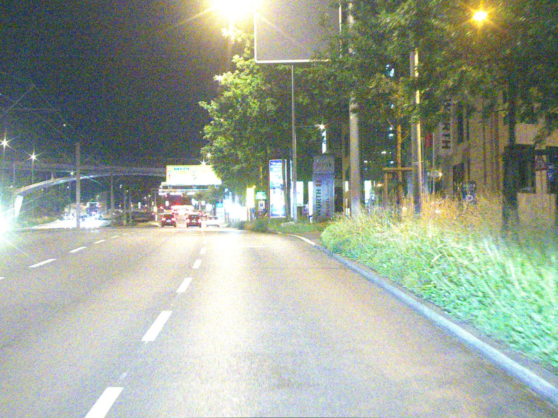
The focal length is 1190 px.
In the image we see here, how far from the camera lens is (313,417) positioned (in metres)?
8.19

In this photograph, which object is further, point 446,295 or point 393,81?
point 393,81

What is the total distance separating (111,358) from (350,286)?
30.6 feet

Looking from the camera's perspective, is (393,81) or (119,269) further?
(393,81)

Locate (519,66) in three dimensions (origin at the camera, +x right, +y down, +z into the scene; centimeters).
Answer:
(314, -186, 1558)

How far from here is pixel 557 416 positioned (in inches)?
323

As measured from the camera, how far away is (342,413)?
827cm

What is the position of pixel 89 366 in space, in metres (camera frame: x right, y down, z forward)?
(-1.66, 1.37, 10.47)

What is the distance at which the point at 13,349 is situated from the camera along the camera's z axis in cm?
1174

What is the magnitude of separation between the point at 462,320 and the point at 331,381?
3.75 m

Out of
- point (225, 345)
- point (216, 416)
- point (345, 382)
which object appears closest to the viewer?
point (216, 416)

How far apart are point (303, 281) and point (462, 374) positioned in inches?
425

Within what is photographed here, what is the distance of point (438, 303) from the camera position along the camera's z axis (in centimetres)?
1518

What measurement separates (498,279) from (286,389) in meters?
4.91

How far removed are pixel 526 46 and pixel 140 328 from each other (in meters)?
5.57

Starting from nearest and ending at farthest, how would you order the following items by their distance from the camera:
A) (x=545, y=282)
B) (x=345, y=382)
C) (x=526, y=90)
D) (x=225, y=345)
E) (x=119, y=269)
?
(x=345, y=382) → (x=545, y=282) → (x=225, y=345) → (x=526, y=90) → (x=119, y=269)

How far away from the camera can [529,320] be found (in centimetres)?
1066

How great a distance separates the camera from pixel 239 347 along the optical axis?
38.6 ft

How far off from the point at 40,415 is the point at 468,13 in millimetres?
9105

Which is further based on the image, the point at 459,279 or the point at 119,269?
the point at 119,269

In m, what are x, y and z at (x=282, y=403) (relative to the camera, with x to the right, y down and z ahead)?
(0.02, 1.41, 8.70)

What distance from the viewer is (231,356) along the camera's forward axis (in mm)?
11196

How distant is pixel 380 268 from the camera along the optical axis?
21816 millimetres
